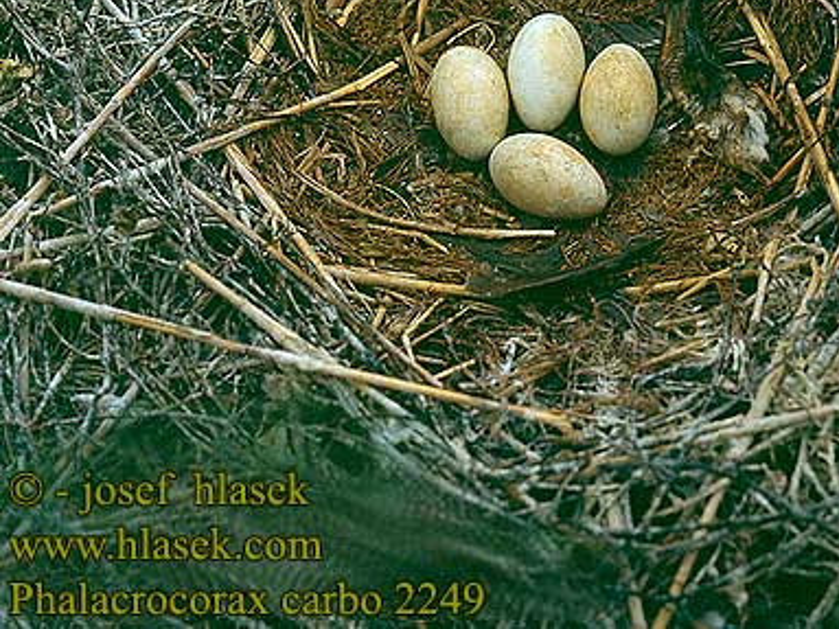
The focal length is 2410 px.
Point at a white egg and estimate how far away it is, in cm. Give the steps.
Pixel: (546, 71)
Endpoints: (539, 130), (550, 14)
Size in the image = √((550 - 539)² + (130 - 14)²) = 117 px
Actual size ≈ 6.1 cm
Depth = focal length × actual size / size in the image = 2410 × 6.1 / 117 = 125.6 cm
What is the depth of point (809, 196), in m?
1.197
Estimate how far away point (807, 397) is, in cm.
104.3
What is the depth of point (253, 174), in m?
1.201
